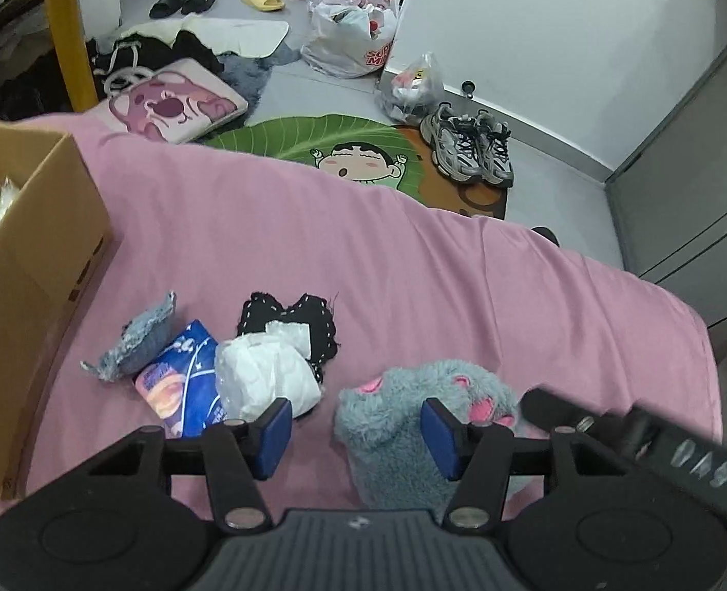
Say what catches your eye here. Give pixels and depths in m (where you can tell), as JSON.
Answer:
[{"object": "green mat", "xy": [320, 136], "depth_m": 0.922}, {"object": "black stitched cloth", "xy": [294, 316], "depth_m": 0.210}, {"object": "pink bed sheet", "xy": [413, 260], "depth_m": 0.254}, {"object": "open cardboard box", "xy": [17, 280]}, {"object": "grey plush toy", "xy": [402, 424], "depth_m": 0.157}, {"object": "denim scrap", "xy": [140, 339], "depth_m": 0.164}]

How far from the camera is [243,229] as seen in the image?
9.40 inches

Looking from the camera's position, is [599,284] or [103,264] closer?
[103,264]

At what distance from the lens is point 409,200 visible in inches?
10.99

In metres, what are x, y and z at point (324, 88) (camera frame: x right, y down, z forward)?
(-0.113, -0.623, 1.024)

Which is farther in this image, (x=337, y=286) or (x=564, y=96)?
(x=564, y=96)

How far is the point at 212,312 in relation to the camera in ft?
0.693

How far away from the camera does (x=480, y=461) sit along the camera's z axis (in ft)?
0.267

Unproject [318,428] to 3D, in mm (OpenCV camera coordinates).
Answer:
(-25, 72, 197)

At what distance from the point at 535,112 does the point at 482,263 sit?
1.095m

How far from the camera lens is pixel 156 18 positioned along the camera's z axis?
3.505ft

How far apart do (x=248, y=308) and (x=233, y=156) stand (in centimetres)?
13.1

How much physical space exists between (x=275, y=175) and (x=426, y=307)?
5.57 inches

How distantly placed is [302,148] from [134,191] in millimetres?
719

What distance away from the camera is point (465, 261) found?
0.257 meters

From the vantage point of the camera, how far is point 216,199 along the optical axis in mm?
244

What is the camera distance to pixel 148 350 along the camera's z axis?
169 mm

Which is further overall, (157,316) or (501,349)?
(501,349)
